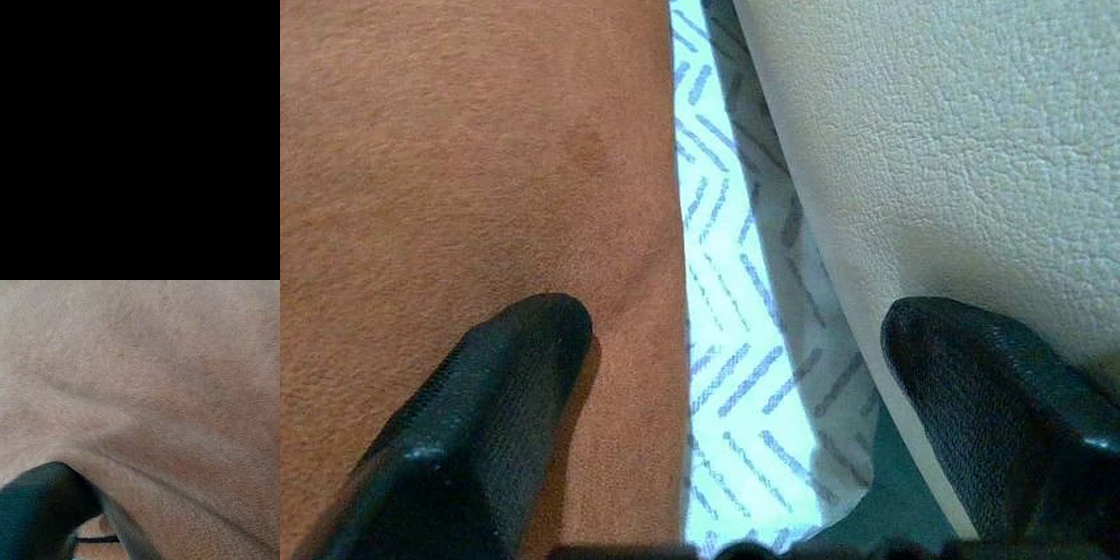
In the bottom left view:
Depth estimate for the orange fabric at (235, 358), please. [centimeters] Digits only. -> 11.5
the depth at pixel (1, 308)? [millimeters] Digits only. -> 167
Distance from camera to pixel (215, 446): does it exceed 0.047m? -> yes
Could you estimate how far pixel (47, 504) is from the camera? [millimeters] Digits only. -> 82
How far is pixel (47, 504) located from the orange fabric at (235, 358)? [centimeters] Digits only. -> 6.2
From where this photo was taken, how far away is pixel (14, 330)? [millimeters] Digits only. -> 156
